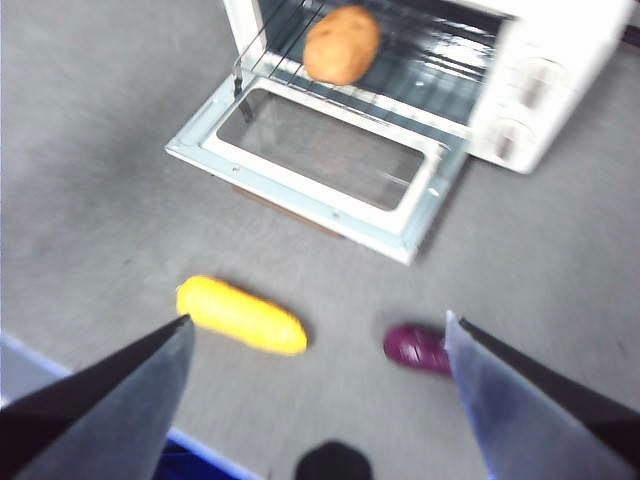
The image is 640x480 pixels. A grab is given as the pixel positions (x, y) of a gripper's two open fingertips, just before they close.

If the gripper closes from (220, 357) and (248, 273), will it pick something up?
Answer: Yes

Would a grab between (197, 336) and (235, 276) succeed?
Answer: Yes

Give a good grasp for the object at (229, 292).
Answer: [[231, 349], [261, 292]]

